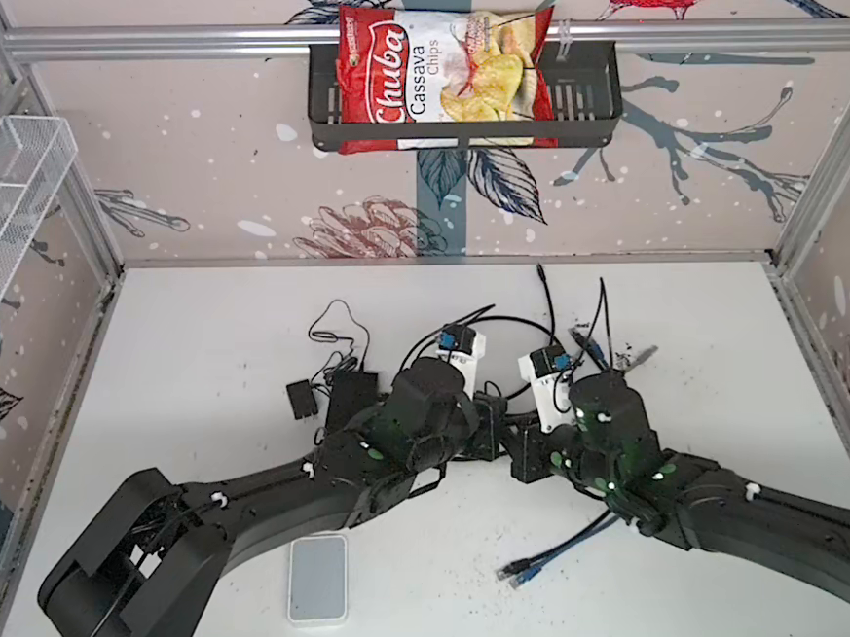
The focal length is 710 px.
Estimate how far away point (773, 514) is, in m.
0.55
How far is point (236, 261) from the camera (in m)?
1.29
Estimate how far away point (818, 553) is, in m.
0.51
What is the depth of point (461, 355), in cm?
77.9
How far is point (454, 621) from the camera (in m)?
0.85
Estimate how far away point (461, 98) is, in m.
0.91
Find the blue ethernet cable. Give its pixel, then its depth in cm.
(527, 574), 87.8 cm
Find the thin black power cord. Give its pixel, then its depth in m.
(339, 299), 1.143 m
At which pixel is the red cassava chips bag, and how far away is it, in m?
(483, 65), 0.901 m
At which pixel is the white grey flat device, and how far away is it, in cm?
(318, 568), 87.2 cm
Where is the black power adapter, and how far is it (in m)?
(301, 393), 1.057 m
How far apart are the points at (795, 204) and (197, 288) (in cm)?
104.2
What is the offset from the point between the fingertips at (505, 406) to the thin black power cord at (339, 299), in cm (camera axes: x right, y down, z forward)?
-23.2, -14.1, 27.6
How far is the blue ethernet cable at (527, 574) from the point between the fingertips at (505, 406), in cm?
21.1
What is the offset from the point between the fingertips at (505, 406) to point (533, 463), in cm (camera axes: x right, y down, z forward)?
1.8, 5.1, -8.9
